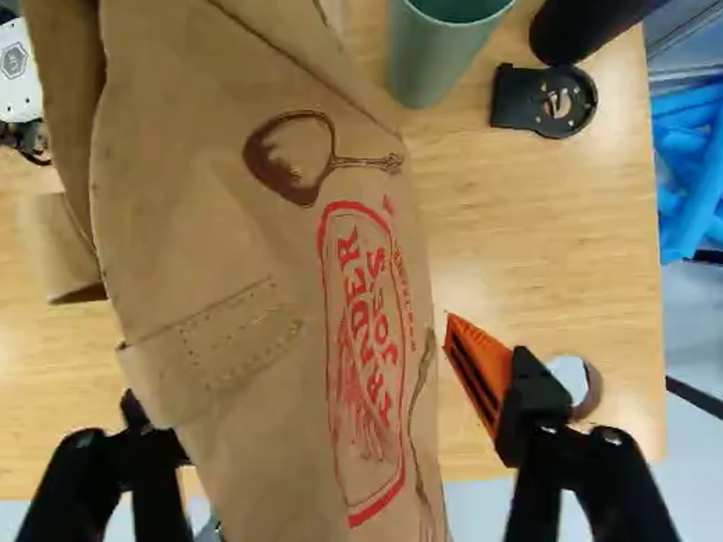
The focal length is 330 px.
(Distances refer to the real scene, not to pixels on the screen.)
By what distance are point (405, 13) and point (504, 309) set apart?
30.4 centimetres

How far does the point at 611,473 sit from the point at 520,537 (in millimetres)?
36

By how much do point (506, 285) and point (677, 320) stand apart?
1.088 m

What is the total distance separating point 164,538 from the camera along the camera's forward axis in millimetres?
83

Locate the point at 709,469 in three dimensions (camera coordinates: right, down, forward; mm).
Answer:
(1142, 650, 1109)

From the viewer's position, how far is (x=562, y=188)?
368 mm

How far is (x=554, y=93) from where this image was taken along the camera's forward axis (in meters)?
0.351

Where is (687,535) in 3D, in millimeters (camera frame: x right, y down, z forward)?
(1094, 890, 1128)

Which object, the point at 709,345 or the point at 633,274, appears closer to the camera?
the point at 633,274

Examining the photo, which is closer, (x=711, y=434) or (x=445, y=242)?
(x=445, y=242)

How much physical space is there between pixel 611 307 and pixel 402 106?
32.3 centimetres

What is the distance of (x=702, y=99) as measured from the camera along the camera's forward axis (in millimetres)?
904

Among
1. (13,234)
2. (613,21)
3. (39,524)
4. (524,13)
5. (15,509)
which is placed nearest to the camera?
(39,524)

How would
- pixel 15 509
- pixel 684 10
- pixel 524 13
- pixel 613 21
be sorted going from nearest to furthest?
1. pixel 613 21
2. pixel 524 13
3. pixel 684 10
4. pixel 15 509

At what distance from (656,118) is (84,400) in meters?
1.395

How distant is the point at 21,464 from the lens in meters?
0.425

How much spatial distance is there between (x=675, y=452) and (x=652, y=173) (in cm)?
123.8

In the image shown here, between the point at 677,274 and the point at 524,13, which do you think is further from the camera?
the point at 677,274

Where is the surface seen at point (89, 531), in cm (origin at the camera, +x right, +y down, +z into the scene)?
(-7.1, 6.8, 8.4)

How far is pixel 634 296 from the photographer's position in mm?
379

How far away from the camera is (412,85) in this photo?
302 mm

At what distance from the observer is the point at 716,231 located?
87.0cm

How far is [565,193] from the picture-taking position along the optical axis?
0.369 meters
